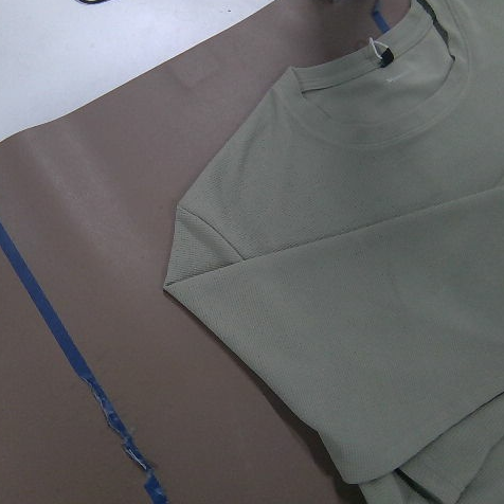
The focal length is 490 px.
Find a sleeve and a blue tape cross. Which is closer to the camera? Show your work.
Sleeve: pixel (385, 328), depth ≈ 39.3 cm
Blue tape cross: pixel (153, 487), depth ≈ 35.3 cm
Depths: 35.3 < 39.3
Closer to the camera: blue tape cross
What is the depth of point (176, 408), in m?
0.368
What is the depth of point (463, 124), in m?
0.449
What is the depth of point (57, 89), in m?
0.550
